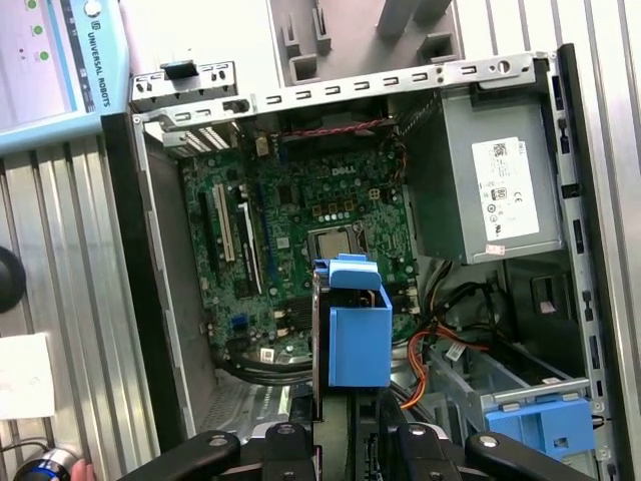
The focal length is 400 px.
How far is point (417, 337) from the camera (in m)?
0.426
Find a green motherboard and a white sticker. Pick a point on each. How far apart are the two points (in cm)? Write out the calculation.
Green motherboard: at (272, 205), depth ≈ 44.9 cm
White sticker: at (502, 165), depth ≈ 31.2 cm
Gap across the image ≈ 19.9 cm
Depth gap = 44.9 − 31.2 = 13.7 cm
Distance = √(gap across the image² + depth gap²) = √(19.9² + 13.7²) = 24.2 cm
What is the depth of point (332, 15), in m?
0.455
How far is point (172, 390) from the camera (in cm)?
29.6
